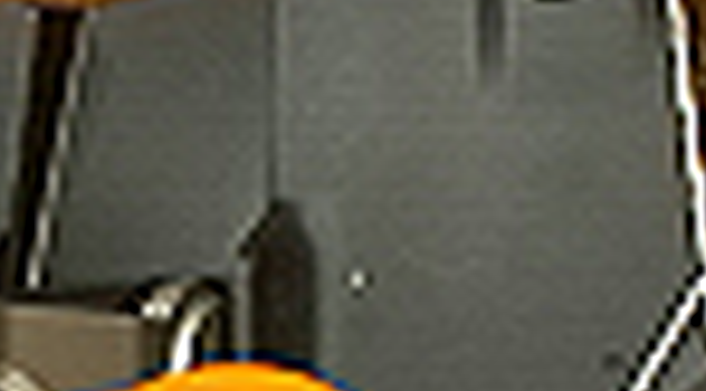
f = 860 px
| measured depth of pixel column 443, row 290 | 0.450 m |
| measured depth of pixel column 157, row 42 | 0.600 m |
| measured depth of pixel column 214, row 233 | 0.522 m |
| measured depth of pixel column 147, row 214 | 0.551 m |
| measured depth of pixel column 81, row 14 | 0.642 m |
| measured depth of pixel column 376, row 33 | 0.505 m |
